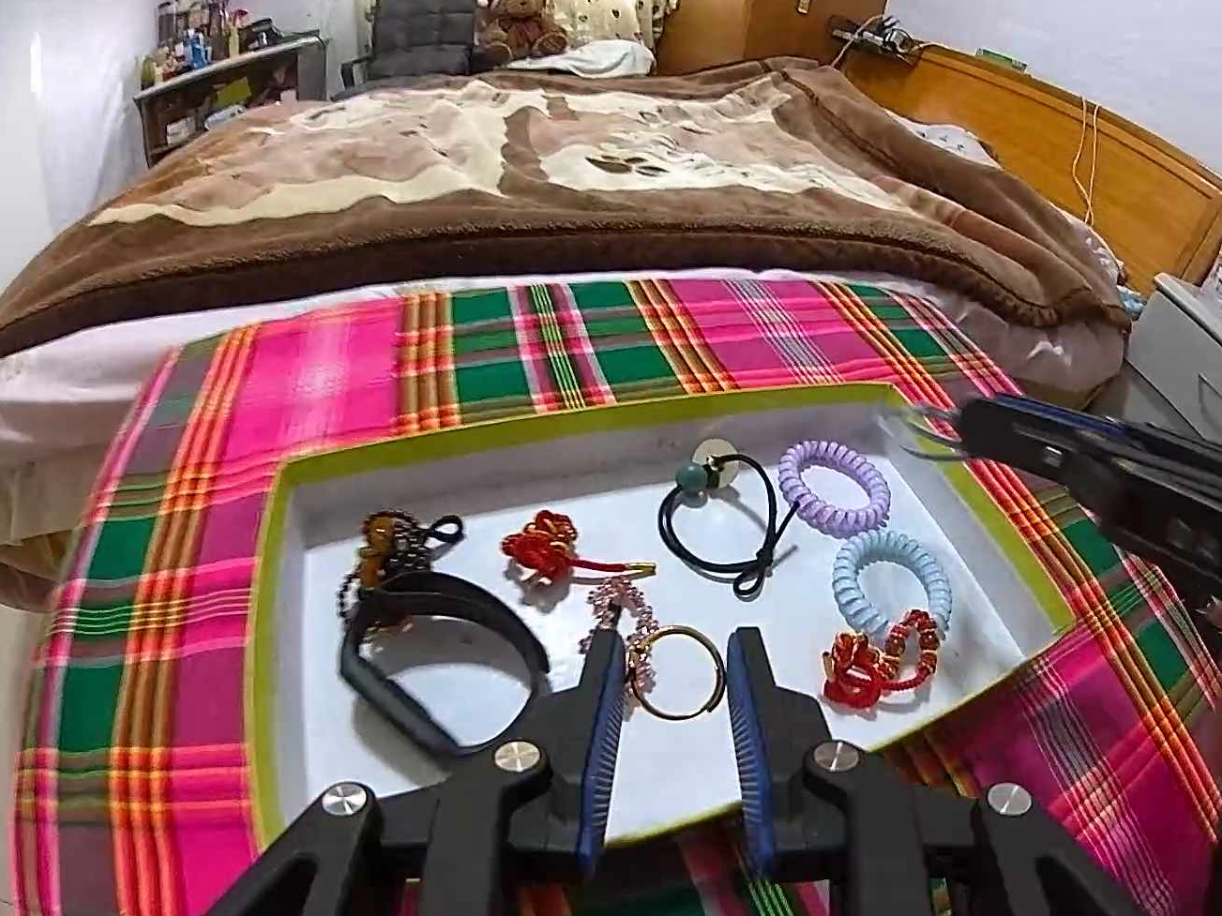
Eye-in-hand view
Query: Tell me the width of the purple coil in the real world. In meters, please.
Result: Just about 0.054 m.
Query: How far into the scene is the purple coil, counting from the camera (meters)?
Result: It's about 0.236 m away.
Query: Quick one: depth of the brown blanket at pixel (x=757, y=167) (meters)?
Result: Close to 0.906 m.
